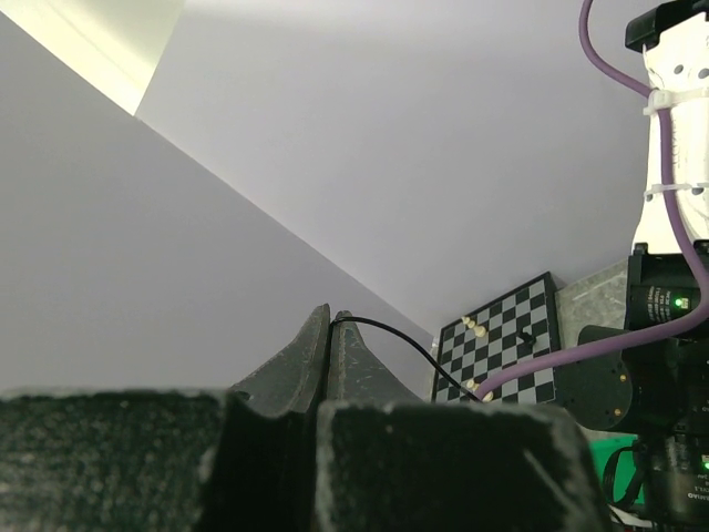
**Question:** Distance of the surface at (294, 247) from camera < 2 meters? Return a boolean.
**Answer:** true

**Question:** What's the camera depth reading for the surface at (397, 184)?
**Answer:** From the lens, the surface at (397, 184) is about 0.868 meters away.

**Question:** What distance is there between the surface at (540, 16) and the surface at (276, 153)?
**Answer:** In the real scene, the surface at (540, 16) and the surface at (276, 153) are separated by 0.520 meters, point to point.

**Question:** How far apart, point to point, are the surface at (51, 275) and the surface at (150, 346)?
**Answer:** The vector from the surface at (51, 275) to the surface at (150, 346) has a length of 0.183 meters.

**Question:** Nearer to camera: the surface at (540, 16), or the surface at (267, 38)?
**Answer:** Of the surface at (540, 16) and the surface at (267, 38), nearest the camera position is the surface at (540, 16).

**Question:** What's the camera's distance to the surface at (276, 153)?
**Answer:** From the viewpoint of this photo, the surface at (276, 153) is 0.888 meters away.

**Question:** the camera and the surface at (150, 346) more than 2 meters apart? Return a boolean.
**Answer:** false

